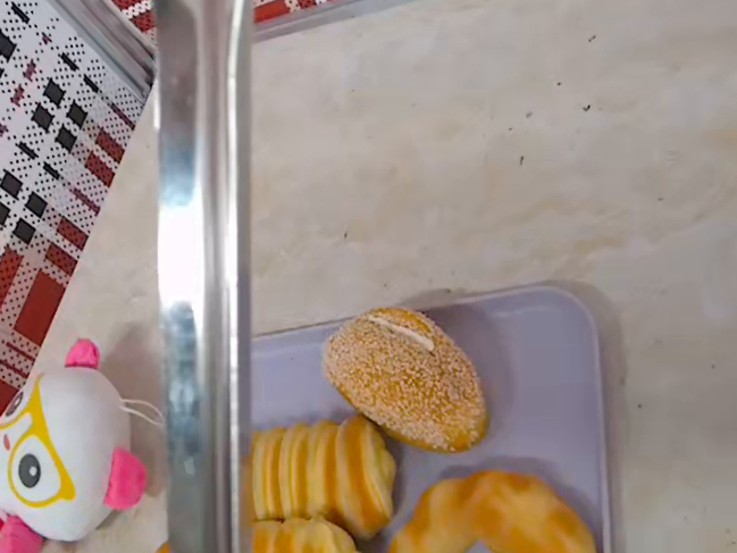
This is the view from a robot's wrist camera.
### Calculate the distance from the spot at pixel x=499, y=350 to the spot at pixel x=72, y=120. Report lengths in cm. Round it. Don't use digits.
fifty-six centimetres

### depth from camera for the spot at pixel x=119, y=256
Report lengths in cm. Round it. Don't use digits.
sixty-eight centimetres

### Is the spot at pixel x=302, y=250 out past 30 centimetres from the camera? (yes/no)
yes

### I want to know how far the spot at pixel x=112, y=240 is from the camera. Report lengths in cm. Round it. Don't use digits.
seventy centimetres

